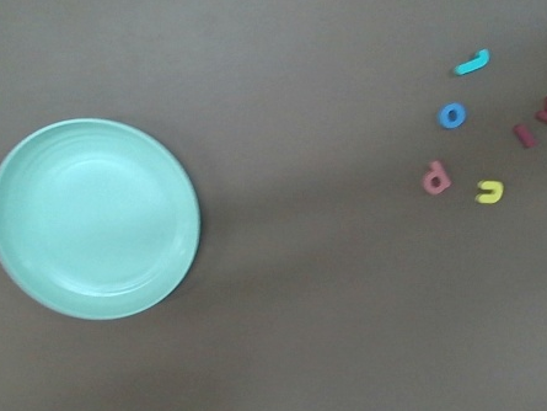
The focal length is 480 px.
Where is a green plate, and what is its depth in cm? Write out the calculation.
Pixel: (95, 214)
Edge pixels: (94, 119), (94, 318)
Apparent span = 318 - 119 = 199 px
Physical span ≈ 19.5 cm
Distance from the camera = focal length * physical span / apparent span = 480 * 19.5 / 199 = 47.0 cm
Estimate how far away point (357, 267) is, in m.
0.522
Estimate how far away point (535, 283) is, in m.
0.547
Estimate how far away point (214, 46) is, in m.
0.447
